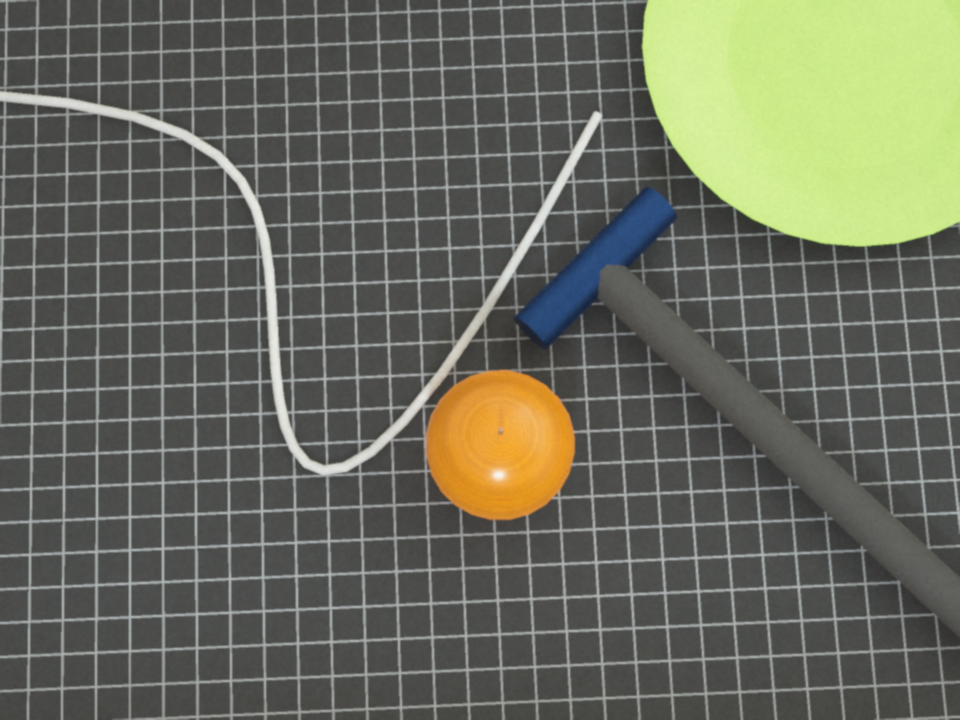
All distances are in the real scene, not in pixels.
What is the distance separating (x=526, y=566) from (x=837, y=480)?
0.181 m

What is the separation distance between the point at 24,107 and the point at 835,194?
0.490 meters

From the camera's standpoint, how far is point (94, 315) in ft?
3.247

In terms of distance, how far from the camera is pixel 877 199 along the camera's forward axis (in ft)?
3.250

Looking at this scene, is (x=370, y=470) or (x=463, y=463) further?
(x=370, y=470)

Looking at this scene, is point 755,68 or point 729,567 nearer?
point 729,567

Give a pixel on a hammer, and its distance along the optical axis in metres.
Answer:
(729,393), 0.952 metres

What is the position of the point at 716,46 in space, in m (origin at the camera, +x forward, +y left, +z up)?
(1.017, -0.143, 0.190)

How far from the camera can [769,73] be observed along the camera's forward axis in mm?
1016

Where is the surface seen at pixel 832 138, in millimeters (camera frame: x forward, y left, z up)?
(1007, -211, 133)

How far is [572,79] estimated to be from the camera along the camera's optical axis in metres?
1.020

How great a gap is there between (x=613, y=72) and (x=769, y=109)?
0.097m

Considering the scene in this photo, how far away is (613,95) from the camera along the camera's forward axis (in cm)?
101.8

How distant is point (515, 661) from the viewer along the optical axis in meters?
0.945

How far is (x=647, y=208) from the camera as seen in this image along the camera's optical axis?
974 millimetres

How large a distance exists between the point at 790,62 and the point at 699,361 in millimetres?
201

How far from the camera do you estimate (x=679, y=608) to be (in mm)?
951

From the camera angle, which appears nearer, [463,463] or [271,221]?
[463,463]
